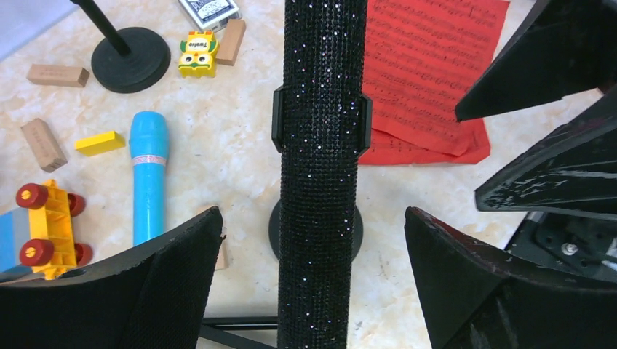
Measured along the approach axis, the fingertips are short of the mic holder seen at <132, 54> by 33.5 cm.
With the gripper as reference, the mic holder seen at <132, 54> sits to the left.
Measured left/right from the fingertips, the colourful toy vehicle seen at <50, 252> sits 26.6 cm left.
To be level with the yellow block seen at <105, 142>, the gripper must still advance 20.2 cm.
Measured along the approach axis, the fingertips are short of the colourful toy vehicle seen at <50, 252> by 6.0 cm.
